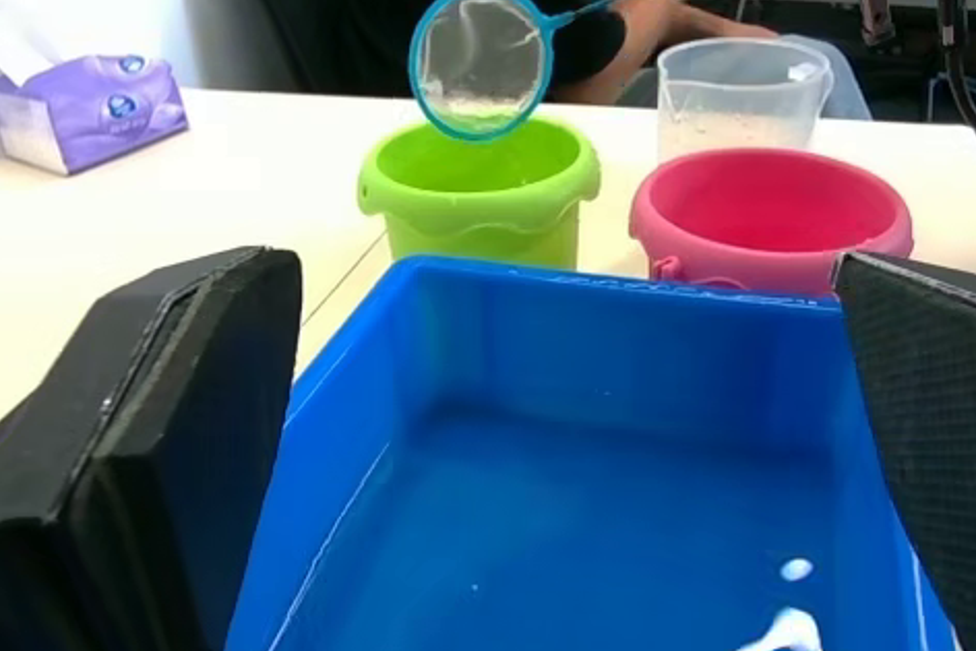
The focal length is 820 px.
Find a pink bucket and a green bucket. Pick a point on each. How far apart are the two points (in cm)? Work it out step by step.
Pink bucket: at (747, 220), depth ~ 39.9 cm
Green bucket: at (499, 199), depth ~ 34.6 cm
Offset across the image ~ 12.0 cm
Depth offset = 39.9 - 34.6 = 5.3 cm
Straight-line distance = sqrt(offset across the image**2 + depth offset**2) = sqrt(12.0**2 + 5.3**2) = 13.1 cm
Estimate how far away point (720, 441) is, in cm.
32.0
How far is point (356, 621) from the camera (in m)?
0.27
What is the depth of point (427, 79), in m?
0.40
